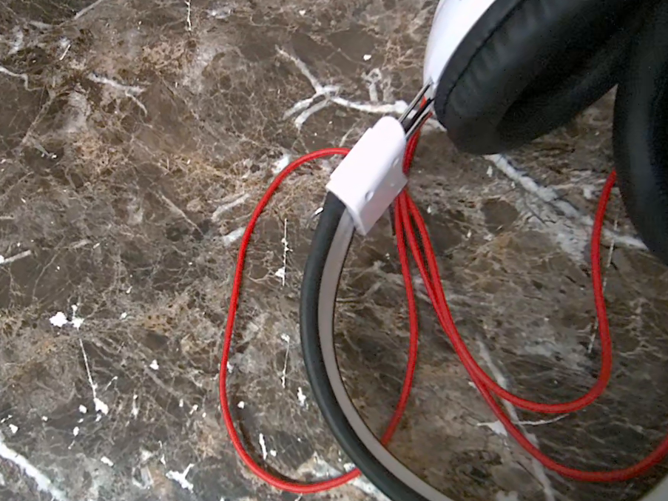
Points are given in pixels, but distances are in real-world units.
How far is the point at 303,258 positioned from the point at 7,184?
0.206 meters

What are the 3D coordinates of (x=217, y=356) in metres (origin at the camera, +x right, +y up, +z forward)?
(-0.058, -0.050, 0.241)

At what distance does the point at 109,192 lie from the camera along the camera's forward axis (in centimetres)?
28.9

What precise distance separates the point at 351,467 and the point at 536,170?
0.155 metres

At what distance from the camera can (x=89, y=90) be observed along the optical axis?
1.052ft

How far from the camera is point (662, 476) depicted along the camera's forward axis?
0.629 ft

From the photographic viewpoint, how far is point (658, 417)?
8.06 inches

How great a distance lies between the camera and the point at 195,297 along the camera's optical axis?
0.255m

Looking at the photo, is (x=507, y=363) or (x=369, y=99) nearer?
(x=507, y=363)

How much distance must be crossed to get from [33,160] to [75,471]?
187 millimetres

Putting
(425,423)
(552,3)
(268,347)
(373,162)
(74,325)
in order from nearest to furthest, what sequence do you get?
1. (552,3)
2. (373,162)
3. (425,423)
4. (268,347)
5. (74,325)

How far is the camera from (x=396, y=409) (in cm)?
21.7

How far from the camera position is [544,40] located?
6.82 inches

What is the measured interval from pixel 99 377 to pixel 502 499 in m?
0.197

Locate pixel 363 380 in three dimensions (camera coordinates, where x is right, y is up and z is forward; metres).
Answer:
(0.012, -0.055, 0.226)

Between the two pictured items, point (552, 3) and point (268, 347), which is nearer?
point (552, 3)

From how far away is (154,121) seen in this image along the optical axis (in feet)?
0.989

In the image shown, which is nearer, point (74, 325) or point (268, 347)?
point (268, 347)

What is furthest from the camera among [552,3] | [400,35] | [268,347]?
[400,35]

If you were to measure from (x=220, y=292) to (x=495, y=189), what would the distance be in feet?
0.472

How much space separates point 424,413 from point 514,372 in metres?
0.041

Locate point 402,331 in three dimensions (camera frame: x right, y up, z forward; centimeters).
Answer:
(3.0, -3.5, 23.2)

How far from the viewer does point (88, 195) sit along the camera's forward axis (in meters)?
0.290
